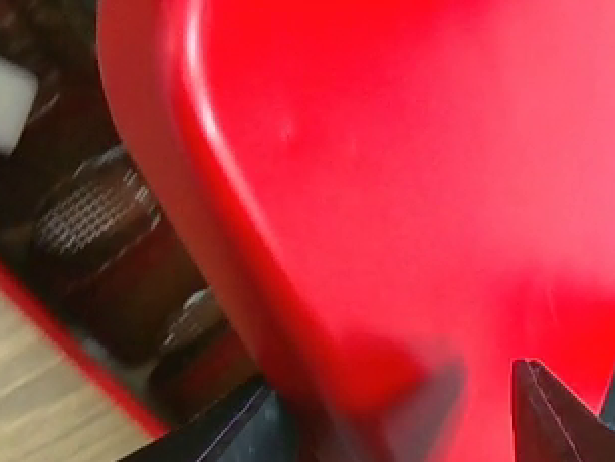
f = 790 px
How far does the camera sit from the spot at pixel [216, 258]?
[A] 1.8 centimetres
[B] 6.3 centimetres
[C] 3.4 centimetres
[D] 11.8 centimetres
D
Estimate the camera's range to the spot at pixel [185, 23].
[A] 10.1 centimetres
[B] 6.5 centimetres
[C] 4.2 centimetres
A
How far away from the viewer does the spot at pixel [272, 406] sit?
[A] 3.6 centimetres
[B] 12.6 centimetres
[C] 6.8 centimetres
B
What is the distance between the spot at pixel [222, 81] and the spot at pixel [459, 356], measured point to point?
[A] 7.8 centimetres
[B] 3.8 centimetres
A
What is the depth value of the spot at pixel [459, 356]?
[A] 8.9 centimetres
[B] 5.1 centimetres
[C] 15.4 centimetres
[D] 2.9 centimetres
C
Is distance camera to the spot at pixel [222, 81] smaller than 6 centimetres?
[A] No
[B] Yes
A
